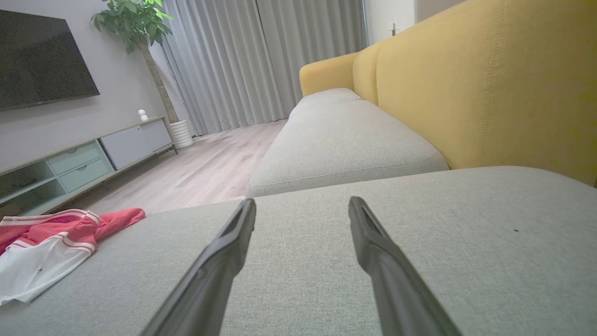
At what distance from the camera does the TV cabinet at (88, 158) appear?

Around 1.89 meters

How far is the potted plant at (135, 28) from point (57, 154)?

Around 1.92 meters

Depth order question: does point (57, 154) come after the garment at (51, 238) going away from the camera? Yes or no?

Yes

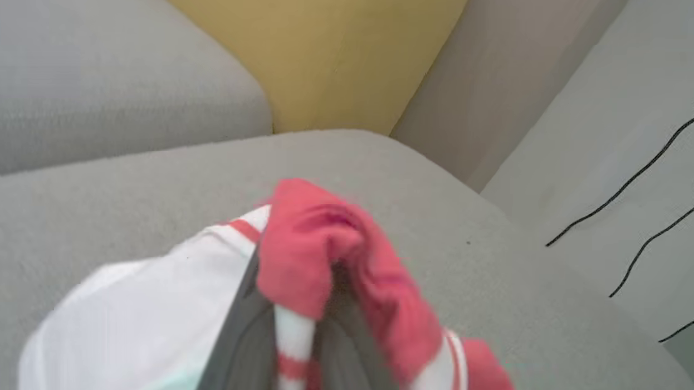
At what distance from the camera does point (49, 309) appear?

Around 0.17 meters

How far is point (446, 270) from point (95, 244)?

Around 0.27 meters

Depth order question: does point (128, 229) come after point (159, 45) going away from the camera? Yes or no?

No

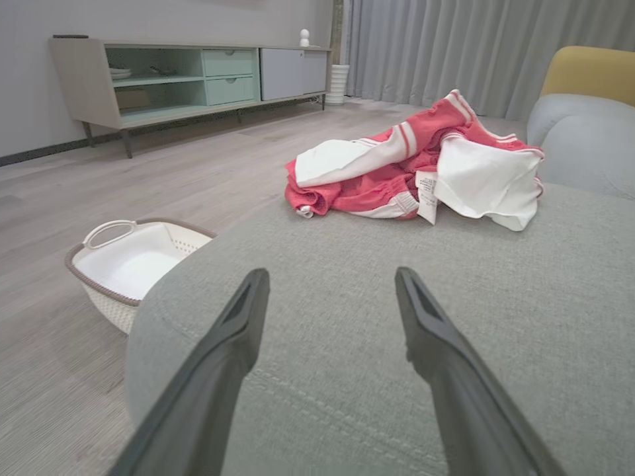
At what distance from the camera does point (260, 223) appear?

Around 0.34 meters

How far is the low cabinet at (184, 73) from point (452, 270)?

Around 2.06 meters

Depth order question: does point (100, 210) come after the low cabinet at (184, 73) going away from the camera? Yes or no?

No

